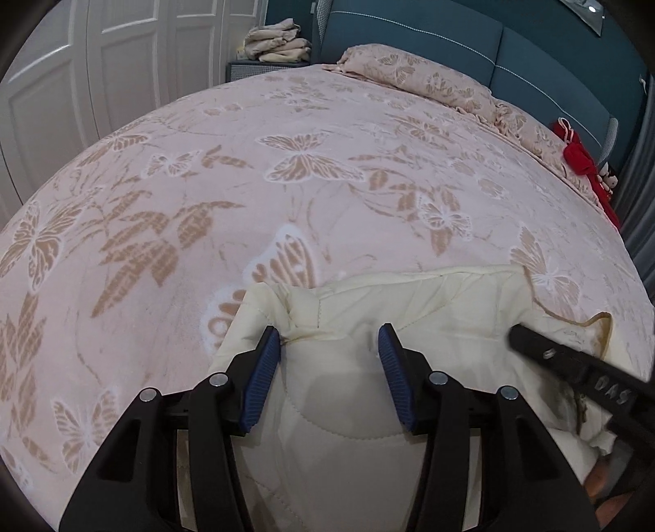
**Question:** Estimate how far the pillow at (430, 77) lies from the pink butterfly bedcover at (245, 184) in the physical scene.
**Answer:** Somewhere around 94.0 centimetres.

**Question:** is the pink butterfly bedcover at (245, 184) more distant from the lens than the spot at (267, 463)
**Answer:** Yep

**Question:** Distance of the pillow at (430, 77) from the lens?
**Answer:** Roughly 70.5 centimetres from the viewpoint.

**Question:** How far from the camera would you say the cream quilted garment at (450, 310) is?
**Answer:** About 14.6 centimetres.

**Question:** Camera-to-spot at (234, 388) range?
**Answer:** The spot at (234, 388) sits about 7.1 centimetres away.

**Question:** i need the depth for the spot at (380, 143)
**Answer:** I'd say 31.9 centimetres.

